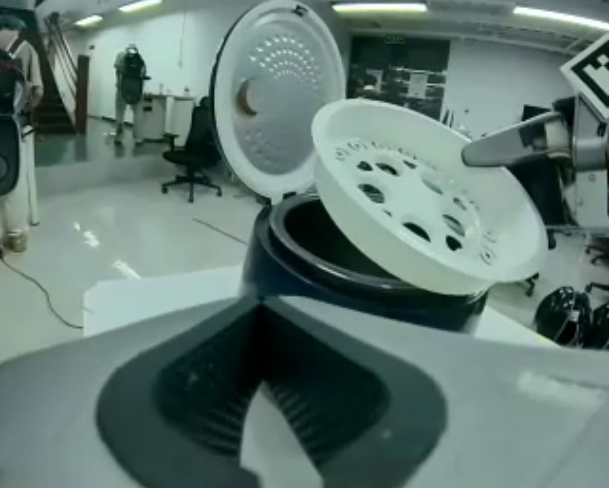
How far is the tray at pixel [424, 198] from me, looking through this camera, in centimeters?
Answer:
26.4 cm
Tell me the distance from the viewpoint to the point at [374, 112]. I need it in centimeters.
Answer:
27.9 cm
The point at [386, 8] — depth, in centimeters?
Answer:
258.1 cm
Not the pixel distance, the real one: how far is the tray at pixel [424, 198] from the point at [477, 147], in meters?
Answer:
0.081 m
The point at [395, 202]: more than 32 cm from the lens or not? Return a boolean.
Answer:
False
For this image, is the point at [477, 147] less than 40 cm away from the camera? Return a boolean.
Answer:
True
